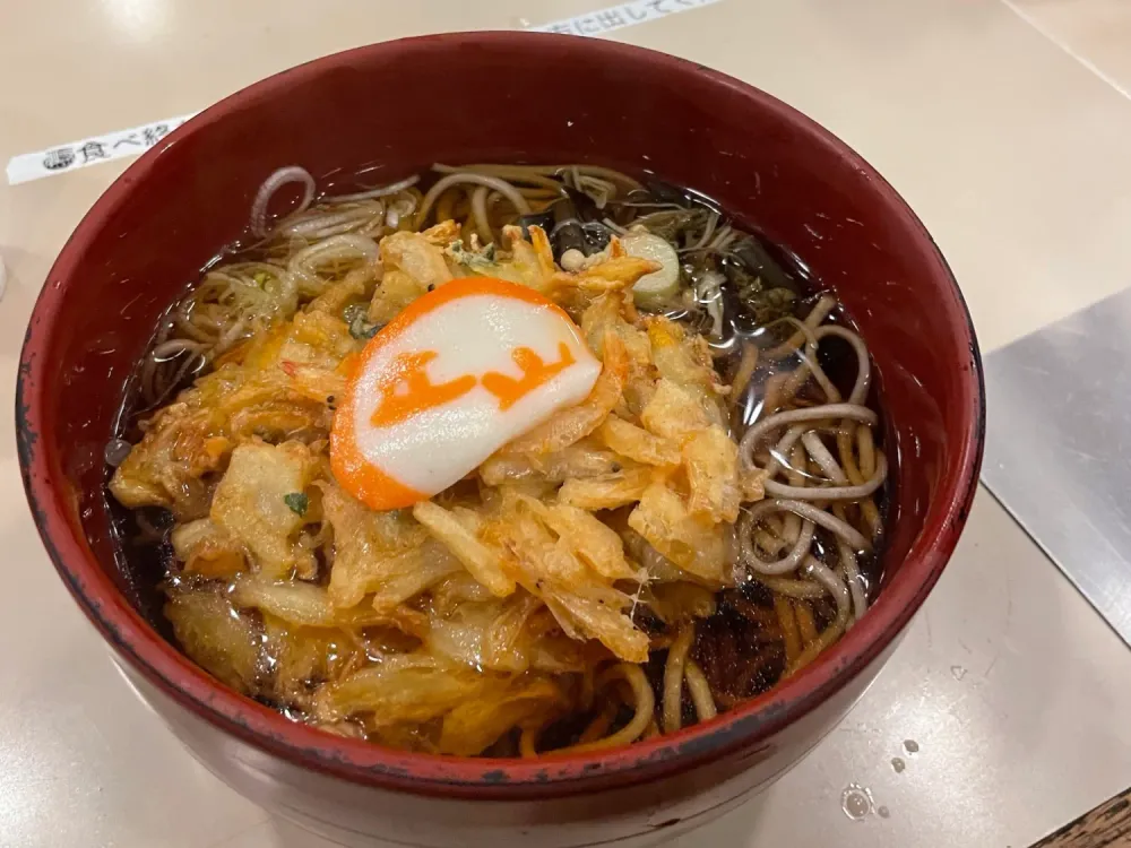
Not the length, the width: how wide is the bowl rim @ 430,764?
Answer:
around 6.4 inches
depth from camera for the bowl rim @ 430,764
Answer:
around 9.4 inches
